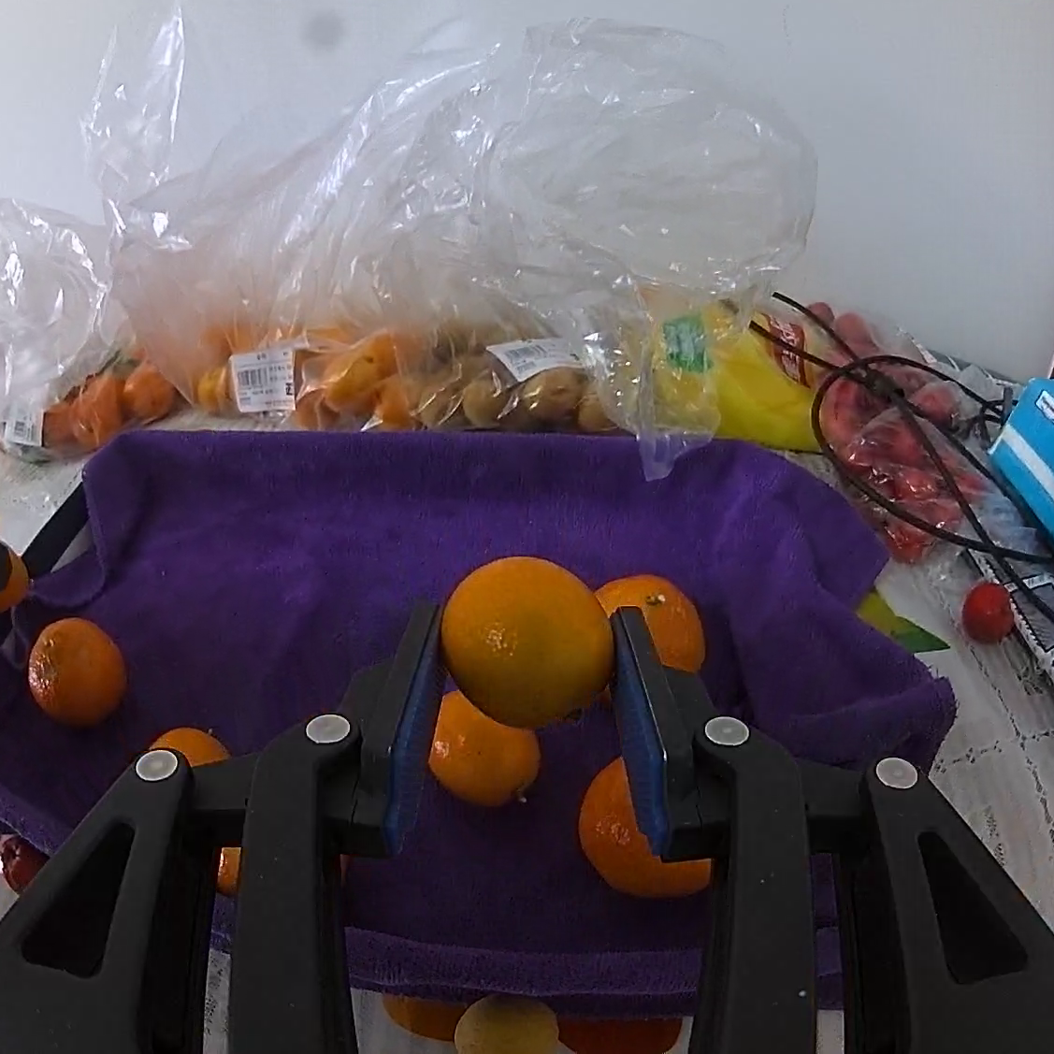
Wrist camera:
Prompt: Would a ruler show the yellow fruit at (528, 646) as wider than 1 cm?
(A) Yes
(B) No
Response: A

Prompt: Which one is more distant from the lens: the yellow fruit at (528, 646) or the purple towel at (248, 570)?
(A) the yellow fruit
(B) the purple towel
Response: B

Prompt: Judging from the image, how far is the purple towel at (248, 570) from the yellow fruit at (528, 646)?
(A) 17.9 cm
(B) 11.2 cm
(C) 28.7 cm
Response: A

